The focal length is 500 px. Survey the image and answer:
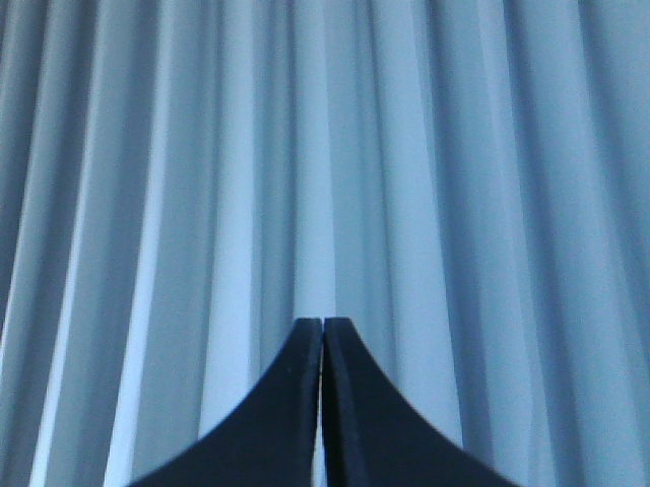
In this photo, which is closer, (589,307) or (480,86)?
(589,307)

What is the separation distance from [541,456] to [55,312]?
2.796 feet

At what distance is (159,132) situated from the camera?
882mm

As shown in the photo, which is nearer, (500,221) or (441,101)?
(500,221)

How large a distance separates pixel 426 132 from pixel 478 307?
287 millimetres

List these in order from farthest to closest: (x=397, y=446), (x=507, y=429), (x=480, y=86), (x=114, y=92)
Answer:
(x=114, y=92), (x=480, y=86), (x=507, y=429), (x=397, y=446)

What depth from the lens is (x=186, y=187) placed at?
0.89m

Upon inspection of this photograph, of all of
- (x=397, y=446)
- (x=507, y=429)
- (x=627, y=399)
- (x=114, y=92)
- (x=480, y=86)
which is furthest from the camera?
(x=114, y=92)

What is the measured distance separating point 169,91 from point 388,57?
15.22 inches

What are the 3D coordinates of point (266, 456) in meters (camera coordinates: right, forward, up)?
(-0.007, 0.062, -0.028)

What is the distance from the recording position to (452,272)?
793mm

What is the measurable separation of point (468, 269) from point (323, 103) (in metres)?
0.35

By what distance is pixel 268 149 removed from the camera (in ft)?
2.81

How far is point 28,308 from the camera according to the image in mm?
930

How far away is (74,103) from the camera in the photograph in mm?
988

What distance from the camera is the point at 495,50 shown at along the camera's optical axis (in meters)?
0.79

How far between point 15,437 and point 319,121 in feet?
2.55

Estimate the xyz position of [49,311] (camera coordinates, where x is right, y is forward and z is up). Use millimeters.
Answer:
(-506, 938, -149)

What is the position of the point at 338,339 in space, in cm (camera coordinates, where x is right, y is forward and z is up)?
(0.3, 9.9, -2.1)

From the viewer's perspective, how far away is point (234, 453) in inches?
2.49

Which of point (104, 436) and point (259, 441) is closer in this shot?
point (259, 441)

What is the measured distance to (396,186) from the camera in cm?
80.7

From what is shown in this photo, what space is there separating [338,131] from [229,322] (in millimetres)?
357
